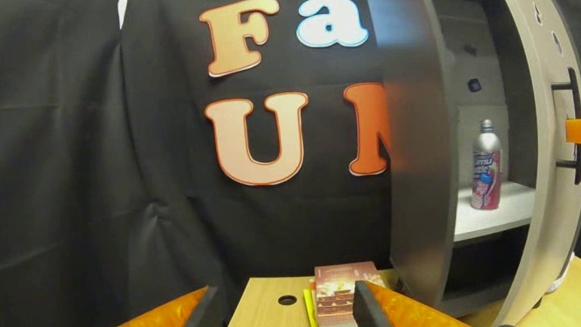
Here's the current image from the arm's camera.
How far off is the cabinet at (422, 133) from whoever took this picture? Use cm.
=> Roughly 46.0 cm.
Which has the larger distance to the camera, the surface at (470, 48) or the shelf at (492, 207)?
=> The surface at (470, 48).
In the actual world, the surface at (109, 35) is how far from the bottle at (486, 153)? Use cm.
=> Roughly 119.5 cm.
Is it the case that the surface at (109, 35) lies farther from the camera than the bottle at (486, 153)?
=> Yes.
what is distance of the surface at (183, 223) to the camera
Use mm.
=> Roughly 880 mm.
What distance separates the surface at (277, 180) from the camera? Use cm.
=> Roughly 86.4 cm.
